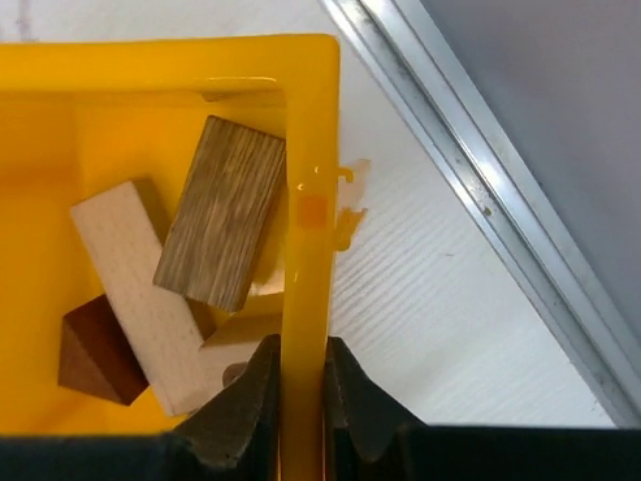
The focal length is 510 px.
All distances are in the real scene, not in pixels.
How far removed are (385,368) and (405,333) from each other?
0.019 metres

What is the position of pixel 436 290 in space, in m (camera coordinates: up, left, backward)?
(-0.022, -0.051, -0.227)

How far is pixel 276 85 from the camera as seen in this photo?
0.329 feet

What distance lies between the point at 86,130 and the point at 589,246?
224 mm

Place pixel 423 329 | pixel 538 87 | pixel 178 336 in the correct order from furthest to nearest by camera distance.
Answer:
pixel 423 329, pixel 538 87, pixel 178 336

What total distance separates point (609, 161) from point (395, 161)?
0.081 m

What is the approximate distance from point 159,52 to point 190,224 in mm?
72

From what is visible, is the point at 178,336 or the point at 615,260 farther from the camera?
the point at 615,260

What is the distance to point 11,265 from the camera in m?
0.160

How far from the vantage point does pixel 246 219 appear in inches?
6.40

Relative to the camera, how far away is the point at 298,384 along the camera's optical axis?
110 millimetres

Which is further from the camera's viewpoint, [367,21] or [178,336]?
[367,21]

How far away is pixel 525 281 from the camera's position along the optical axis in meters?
0.244

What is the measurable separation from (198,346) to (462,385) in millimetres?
129

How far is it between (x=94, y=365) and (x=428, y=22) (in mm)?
192

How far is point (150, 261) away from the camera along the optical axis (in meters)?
0.174

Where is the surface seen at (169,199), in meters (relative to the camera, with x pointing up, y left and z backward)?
(0.015, 0.055, -0.185)

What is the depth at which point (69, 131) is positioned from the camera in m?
0.182

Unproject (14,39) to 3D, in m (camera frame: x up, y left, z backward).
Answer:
(0.073, 0.112, -0.187)

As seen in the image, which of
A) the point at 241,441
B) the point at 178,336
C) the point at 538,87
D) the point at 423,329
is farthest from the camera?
the point at 423,329

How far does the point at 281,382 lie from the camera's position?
0.362ft

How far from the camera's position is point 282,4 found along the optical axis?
197 millimetres

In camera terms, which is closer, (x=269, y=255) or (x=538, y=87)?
(x=269, y=255)
